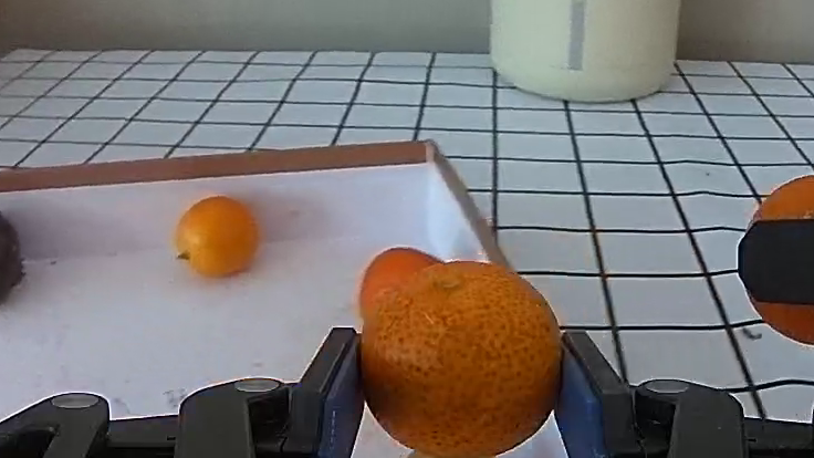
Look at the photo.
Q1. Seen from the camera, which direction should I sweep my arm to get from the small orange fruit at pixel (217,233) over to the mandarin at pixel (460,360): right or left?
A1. right

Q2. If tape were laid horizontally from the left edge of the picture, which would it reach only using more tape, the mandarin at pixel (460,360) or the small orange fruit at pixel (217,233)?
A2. the mandarin

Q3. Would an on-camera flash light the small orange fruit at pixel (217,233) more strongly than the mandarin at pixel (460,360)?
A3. no

